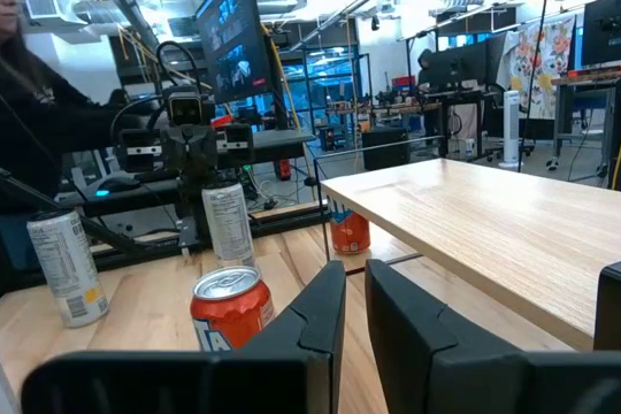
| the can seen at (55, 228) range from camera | 46cm |
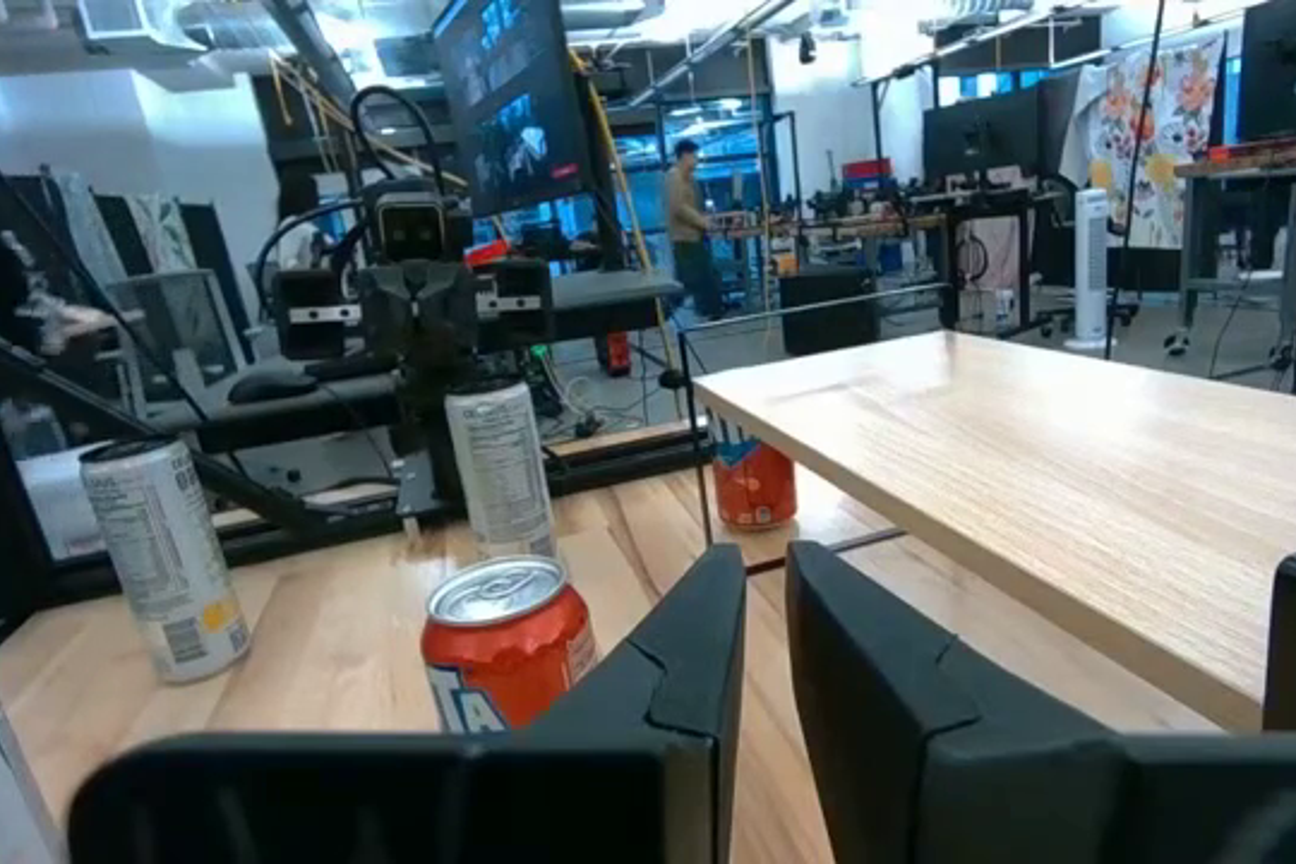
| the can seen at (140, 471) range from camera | 46cm |
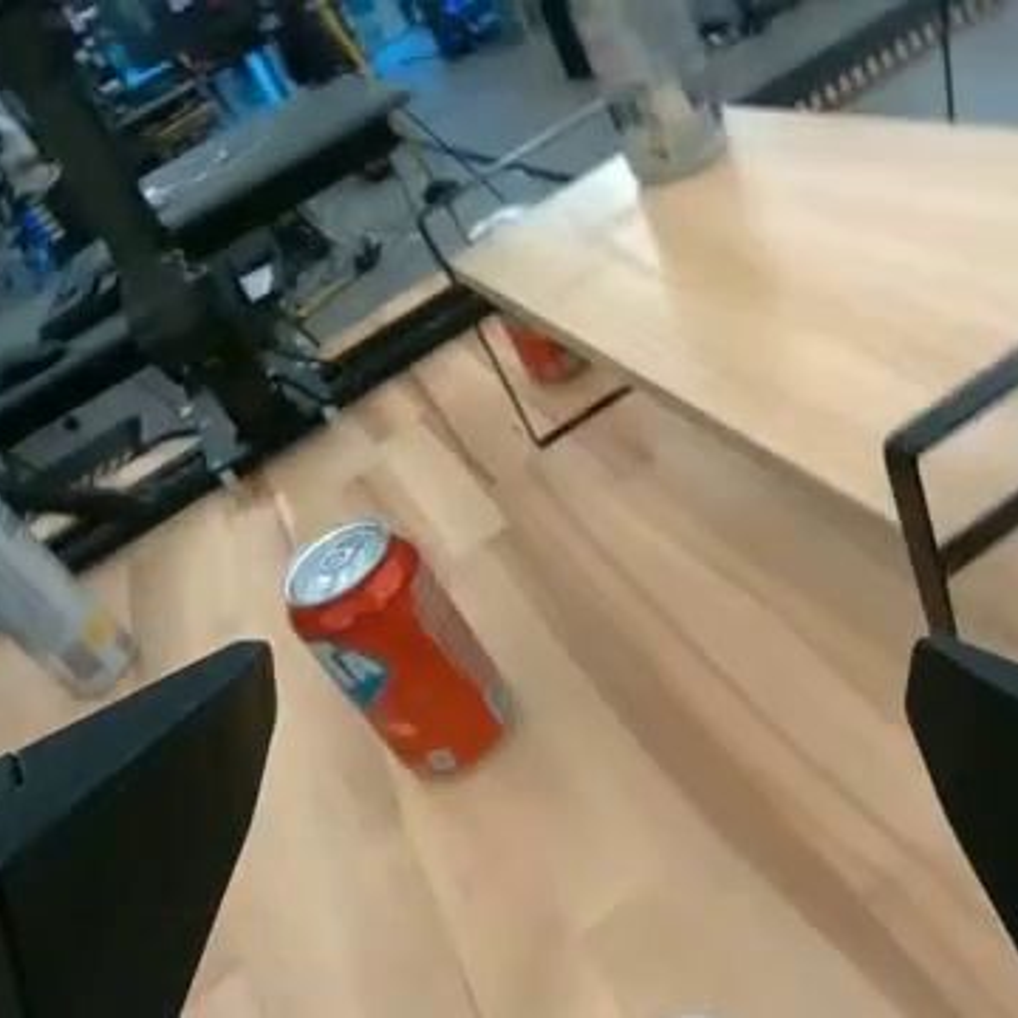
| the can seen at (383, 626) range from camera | 39cm |
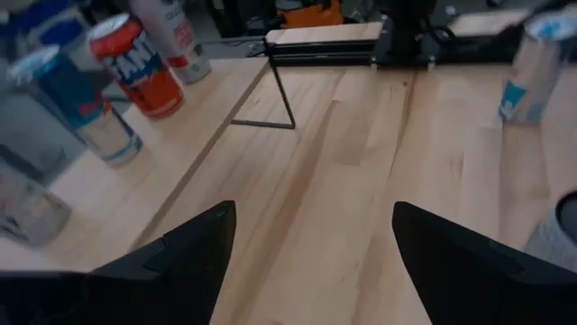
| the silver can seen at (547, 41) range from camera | 33cm |
